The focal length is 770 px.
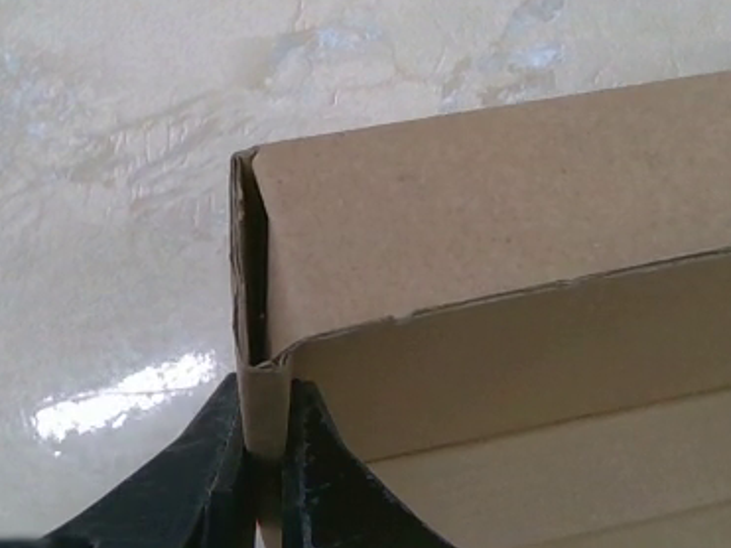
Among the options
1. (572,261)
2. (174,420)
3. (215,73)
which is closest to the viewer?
(572,261)

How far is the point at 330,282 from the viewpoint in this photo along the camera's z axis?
0.276ft

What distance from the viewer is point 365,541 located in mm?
76

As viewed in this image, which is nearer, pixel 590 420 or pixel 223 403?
pixel 223 403

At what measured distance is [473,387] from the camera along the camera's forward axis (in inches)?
7.09

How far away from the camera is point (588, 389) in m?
0.20

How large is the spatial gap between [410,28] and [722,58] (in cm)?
11.4

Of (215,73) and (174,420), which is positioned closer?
(174,420)

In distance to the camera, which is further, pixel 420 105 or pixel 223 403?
pixel 420 105

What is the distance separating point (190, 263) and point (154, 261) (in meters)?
0.01

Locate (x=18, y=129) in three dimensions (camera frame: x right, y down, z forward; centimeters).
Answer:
(-13.3, -5.6, 28.5)

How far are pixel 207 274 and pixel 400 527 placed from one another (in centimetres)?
20.7

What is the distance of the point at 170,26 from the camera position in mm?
291

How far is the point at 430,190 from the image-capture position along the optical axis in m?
0.09

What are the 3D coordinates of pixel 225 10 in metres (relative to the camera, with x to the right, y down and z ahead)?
(-0.054, -0.101, 0.292)

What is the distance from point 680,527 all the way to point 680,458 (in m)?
0.02

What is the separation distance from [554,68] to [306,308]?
23.2cm

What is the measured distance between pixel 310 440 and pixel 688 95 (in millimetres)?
69

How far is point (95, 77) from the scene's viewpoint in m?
0.29

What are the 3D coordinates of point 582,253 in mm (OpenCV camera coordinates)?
(24, -2, 88)

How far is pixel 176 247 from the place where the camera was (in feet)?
0.91

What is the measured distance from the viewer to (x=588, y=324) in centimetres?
16.8

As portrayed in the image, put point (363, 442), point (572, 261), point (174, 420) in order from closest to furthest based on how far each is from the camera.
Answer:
point (572, 261) → point (363, 442) → point (174, 420)
